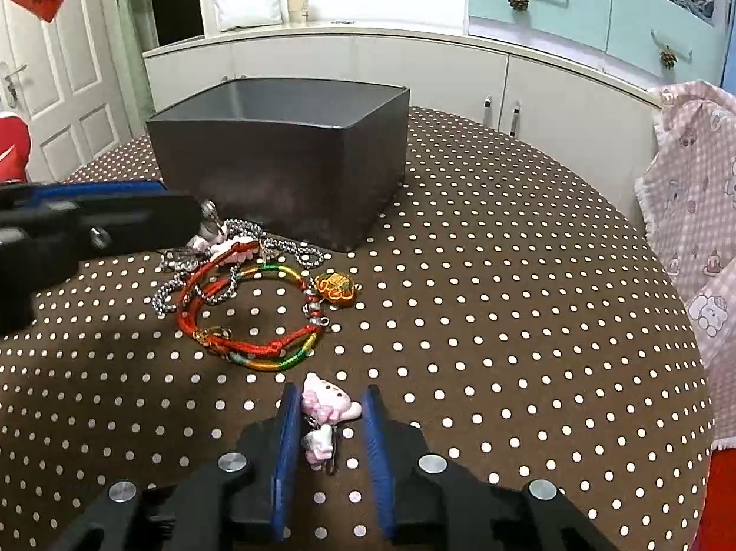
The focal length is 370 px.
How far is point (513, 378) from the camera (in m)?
0.129
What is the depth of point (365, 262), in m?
0.179
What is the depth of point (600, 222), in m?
0.200
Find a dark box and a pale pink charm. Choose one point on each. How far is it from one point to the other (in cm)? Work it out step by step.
Dark box: at (305, 159), depth: about 15.4 cm
Pale pink charm: at (325, 400), depth: about 11.9 cm
Gap across the image: about 9.8 cm
Depth gap = 15.4 - 11.9 = 3.5 cm
Total distance = sqrt(gap across the image^2 + depth gap^2) = sqrt(9.8^2 + 3.5^2) = 10.4 cm
